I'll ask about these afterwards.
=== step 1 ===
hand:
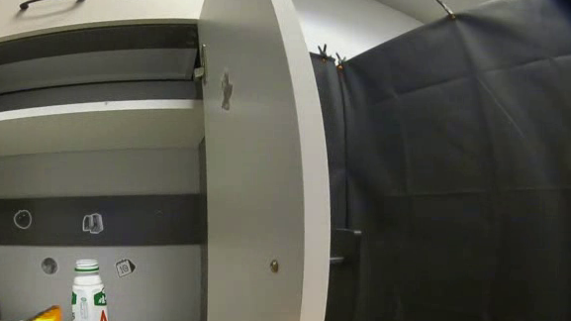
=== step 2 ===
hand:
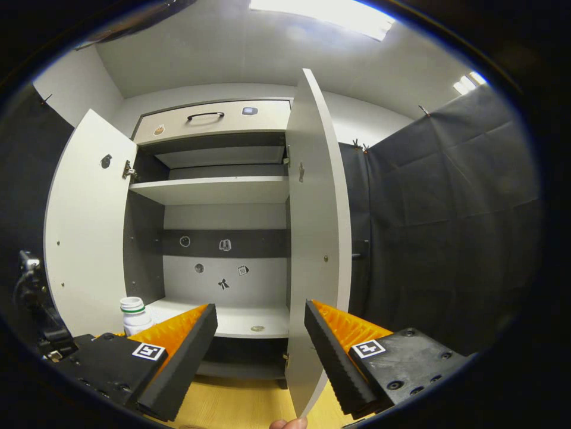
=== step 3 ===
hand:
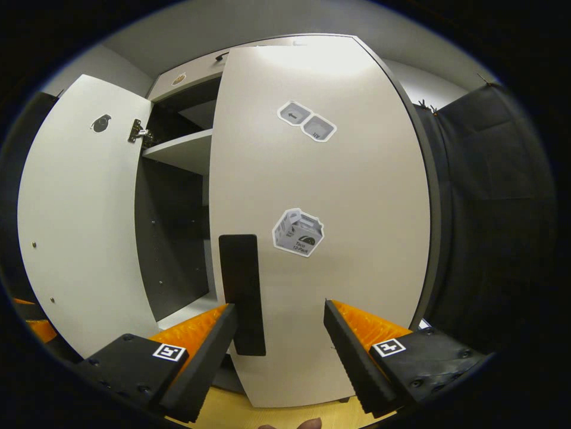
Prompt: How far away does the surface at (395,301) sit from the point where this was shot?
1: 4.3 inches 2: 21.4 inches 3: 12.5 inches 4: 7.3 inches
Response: 4

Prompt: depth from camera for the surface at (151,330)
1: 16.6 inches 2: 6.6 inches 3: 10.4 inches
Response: 3

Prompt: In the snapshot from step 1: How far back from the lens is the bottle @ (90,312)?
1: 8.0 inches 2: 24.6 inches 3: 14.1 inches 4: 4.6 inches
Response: 3

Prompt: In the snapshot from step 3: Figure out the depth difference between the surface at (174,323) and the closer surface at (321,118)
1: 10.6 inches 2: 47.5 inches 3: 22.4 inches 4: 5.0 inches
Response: 4

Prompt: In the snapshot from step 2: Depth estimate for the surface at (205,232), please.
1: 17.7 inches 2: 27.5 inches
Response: 2

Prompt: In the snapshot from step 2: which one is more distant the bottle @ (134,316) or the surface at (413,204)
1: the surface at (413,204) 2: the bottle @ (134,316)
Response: 1

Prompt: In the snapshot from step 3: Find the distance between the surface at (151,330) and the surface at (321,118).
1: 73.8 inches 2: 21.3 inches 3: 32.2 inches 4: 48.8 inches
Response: 2

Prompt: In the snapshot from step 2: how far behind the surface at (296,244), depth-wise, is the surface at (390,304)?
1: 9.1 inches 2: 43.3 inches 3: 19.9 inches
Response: 3

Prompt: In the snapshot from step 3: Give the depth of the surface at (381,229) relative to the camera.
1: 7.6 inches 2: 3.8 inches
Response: 1

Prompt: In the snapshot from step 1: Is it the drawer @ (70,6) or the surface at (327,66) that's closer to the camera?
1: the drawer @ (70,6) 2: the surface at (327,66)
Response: 1

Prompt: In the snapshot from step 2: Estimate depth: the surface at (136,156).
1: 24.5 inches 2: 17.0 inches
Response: 2

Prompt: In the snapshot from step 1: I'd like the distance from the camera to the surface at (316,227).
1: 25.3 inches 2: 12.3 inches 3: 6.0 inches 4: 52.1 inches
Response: 3

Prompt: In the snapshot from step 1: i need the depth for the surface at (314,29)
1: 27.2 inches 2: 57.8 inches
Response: 2

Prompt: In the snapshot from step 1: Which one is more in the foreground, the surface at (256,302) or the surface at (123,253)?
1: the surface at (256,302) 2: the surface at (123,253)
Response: 1

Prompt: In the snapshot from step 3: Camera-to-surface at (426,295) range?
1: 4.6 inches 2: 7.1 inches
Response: 2

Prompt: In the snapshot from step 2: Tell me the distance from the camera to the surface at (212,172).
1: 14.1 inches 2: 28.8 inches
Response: 2

